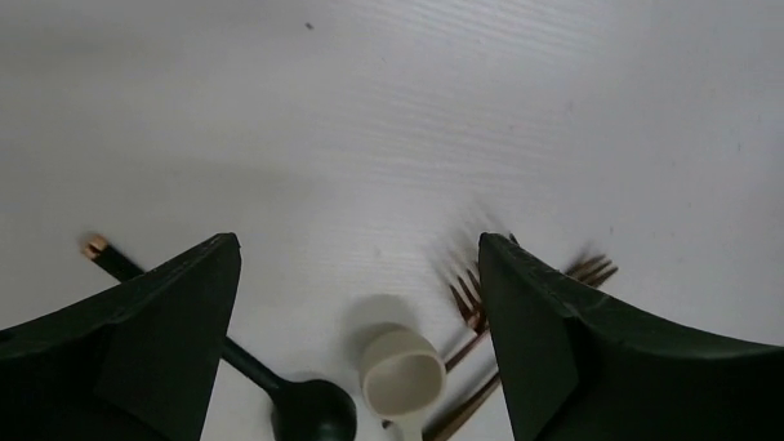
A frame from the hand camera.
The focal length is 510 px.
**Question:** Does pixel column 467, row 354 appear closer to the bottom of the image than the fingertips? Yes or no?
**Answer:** yes

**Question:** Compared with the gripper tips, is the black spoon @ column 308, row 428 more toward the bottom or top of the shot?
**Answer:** bottom

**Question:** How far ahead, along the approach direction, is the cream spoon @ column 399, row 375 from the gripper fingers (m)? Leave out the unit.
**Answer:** 0.014

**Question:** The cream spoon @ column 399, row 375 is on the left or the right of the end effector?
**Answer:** right

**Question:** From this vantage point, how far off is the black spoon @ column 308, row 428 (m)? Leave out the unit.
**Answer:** 0.263

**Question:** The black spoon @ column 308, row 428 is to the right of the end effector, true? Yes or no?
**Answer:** no

